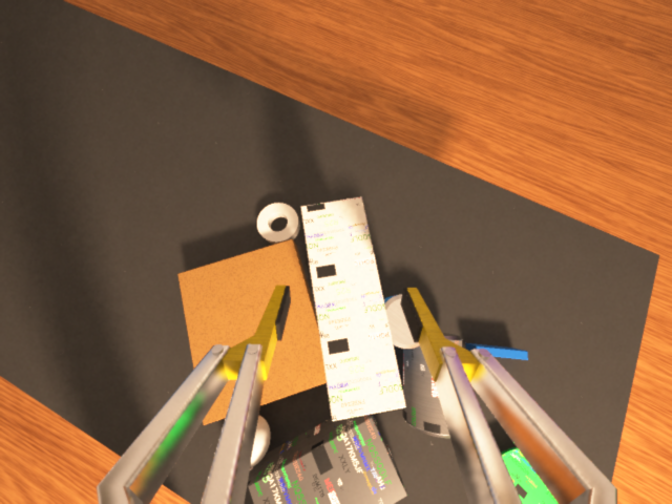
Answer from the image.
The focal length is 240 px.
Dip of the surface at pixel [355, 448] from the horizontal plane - 0 degrees
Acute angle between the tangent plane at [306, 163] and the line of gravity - 90 degrees
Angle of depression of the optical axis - 77 degrees
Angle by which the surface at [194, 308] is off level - 0 degrees
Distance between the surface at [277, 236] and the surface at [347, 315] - 24 cm
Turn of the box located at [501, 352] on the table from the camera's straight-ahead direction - 83 degrees
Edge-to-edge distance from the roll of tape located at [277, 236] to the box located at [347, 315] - 5 cm
